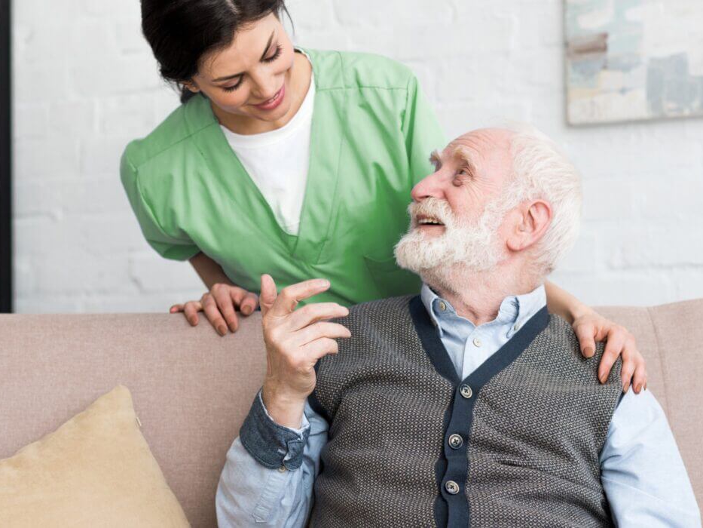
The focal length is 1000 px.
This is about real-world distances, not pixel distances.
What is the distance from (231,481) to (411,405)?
0.91 ft

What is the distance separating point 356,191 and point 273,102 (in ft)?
0.75

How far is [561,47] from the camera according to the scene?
90.4 inches

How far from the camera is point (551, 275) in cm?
233

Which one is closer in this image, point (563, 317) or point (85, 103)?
point (563, 317)

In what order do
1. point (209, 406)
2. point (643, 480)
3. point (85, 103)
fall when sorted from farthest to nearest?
point (85, 103) → point (209, 406) → point (643, 480)

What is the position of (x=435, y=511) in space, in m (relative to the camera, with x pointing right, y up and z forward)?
(0.11, -0.33, 1.33)

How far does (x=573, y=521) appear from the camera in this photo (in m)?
1.36

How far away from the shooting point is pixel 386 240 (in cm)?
172

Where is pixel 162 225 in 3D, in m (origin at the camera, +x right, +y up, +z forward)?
(-0.33, 0.07, 1.75)

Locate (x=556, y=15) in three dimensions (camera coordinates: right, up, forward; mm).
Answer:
(465, 565, 2303)

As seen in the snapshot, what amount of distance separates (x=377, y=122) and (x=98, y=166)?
45.7 inches

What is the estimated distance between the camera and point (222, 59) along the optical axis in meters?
1.47

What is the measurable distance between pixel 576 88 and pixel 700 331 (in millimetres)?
801

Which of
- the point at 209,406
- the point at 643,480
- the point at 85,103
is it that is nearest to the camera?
the point at 643,480

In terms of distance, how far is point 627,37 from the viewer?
2225mm

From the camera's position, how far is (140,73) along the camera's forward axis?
2.60 m

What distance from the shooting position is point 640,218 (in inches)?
88.7

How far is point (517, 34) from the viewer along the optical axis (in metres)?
2.33

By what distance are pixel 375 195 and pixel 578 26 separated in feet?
2.71

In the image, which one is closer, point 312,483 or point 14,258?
point 312,483

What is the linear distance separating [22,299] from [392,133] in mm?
1466
